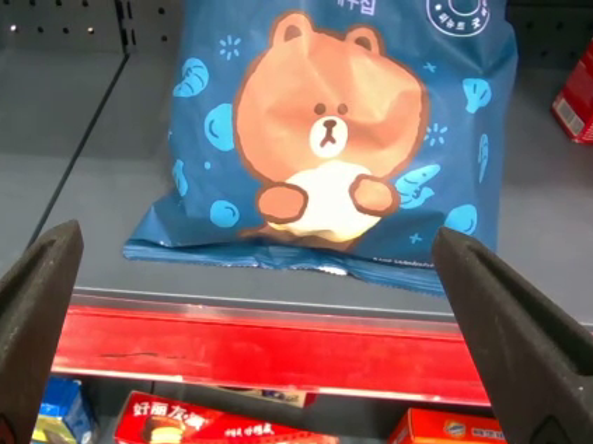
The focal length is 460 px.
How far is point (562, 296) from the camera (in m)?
0.222
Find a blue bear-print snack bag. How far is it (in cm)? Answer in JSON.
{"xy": [344, 93], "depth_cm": 17.2}
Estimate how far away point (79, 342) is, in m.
0.226
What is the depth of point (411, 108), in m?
0.175
